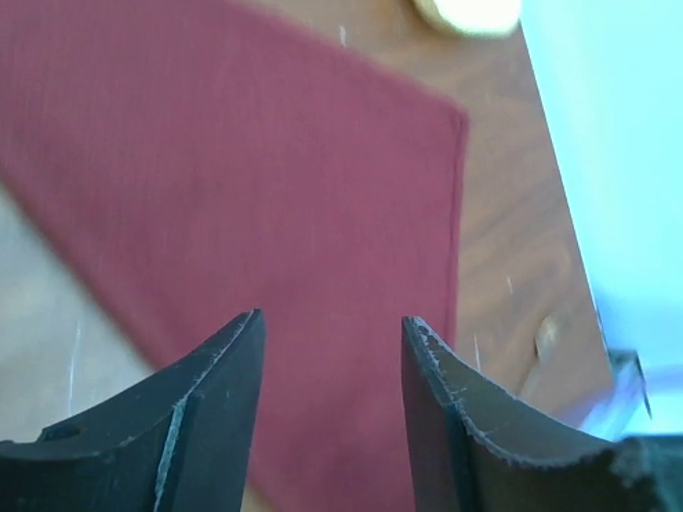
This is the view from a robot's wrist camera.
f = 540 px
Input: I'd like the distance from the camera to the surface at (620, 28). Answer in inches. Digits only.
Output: 21.7
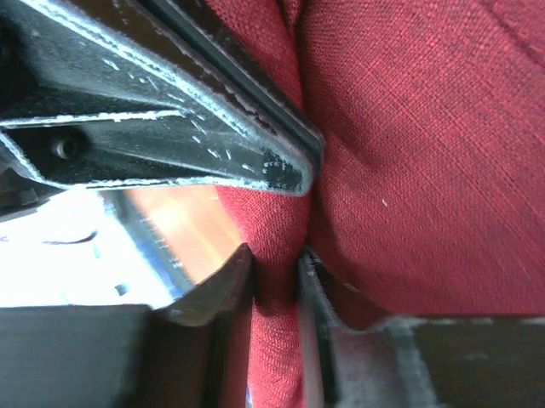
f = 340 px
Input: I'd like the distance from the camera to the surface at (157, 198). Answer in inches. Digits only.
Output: 11.4
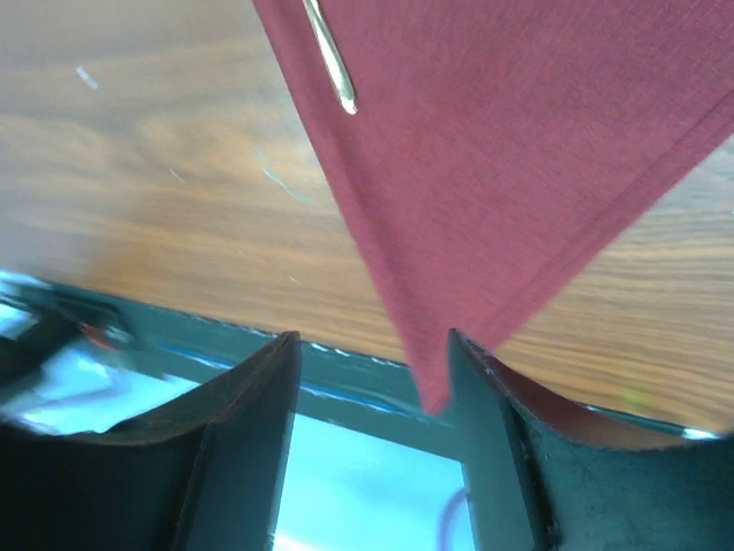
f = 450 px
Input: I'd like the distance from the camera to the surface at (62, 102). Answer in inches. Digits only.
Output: 13.6
